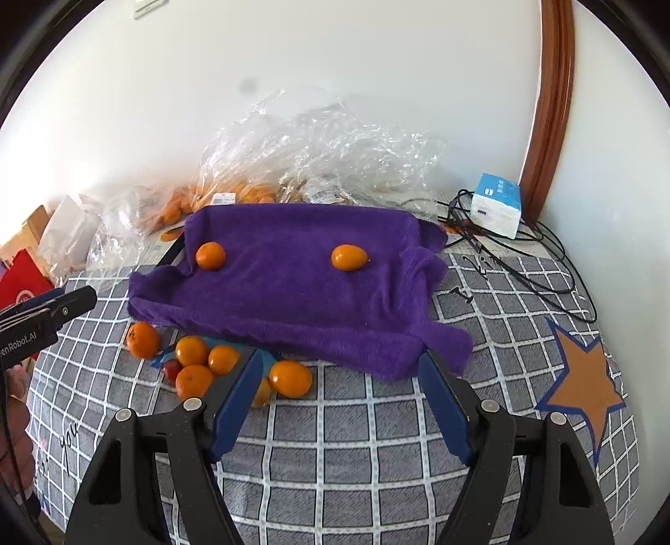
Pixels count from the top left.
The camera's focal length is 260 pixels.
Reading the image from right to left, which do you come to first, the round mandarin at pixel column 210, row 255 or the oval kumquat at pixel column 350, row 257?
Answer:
The oval kumquat
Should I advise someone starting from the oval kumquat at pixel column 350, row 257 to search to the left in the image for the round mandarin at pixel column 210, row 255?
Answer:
Yes
